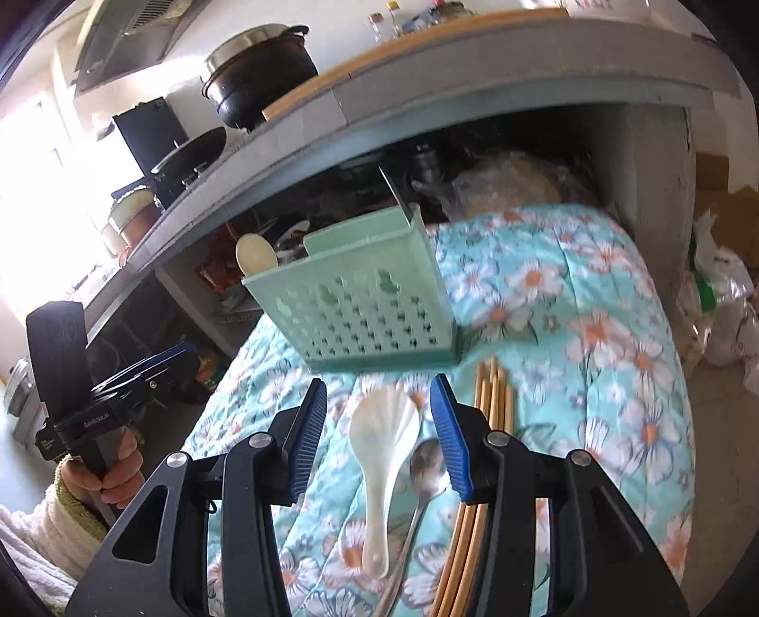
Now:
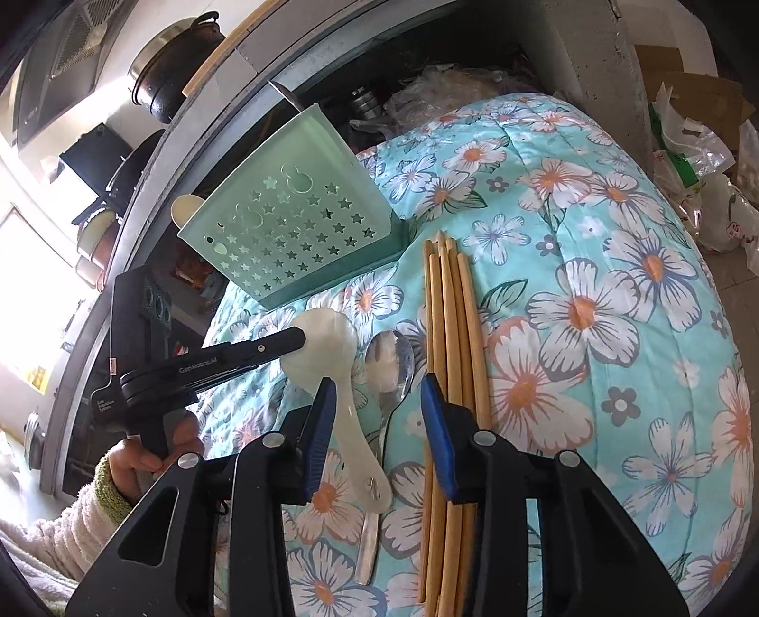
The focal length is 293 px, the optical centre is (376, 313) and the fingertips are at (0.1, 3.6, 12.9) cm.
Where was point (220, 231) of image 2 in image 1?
[290, 297]
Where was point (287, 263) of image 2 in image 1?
[347, 341]
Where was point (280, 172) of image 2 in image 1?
[372, 272]
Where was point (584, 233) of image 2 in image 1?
[608, 396]
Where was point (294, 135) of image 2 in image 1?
[397, 249]
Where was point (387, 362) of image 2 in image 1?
[431, 464]
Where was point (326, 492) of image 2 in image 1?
[357, 551]
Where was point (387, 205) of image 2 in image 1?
[451, 312]
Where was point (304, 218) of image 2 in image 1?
[379, 314]
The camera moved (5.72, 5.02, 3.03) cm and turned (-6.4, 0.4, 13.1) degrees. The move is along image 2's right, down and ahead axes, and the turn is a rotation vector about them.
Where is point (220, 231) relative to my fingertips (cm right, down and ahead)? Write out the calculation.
Match in image 1: (290, 297)
Lens distortion: too large to triangulate
Depth by eye ≈ 24.0 cm
Right of the camera ≈ -14.7 cm
Down from the camera ≈ -7.8 cm
From the fingertips = (right, down, depth) - fingertips = (-14.7, -7.8, 24.0) - (0.1, 3.6, 12.9) = (-14.8, -11.4, 11.1) cm
Between the fingers? no
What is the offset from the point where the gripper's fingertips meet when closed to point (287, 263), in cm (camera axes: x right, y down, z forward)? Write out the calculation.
Match in image 1: (347, 341)
Lens distortion: too large to triangulate
Depth by eye ≈ 26.7 cm
Right of the camera ≈ -8.5 cm
Down from the camera ≈ -4.8 cm
From the fingertips = (right, down, depth) - fingertips = (-8.5, -4.8, 26.7) - (0.1, 3.6, 12.9) = (-8.6, -8.4, 13.8) cm
Between the fingers? no
